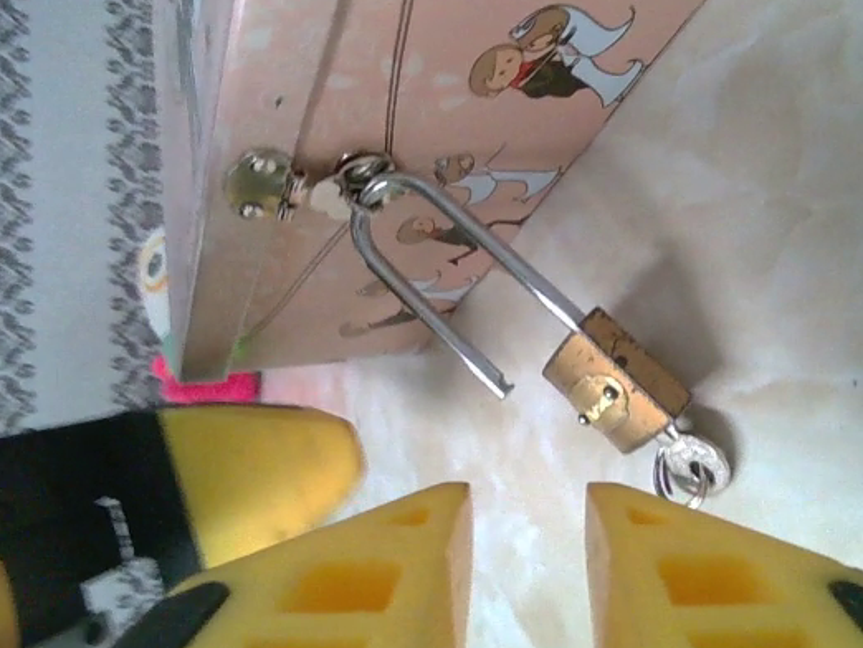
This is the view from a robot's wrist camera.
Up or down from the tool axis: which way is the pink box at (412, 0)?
up
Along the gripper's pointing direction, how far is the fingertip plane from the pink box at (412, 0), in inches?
1.9 in
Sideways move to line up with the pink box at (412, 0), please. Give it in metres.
left 0.019 m
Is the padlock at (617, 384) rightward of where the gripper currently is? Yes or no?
yes
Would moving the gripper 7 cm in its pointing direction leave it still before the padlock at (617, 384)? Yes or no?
no
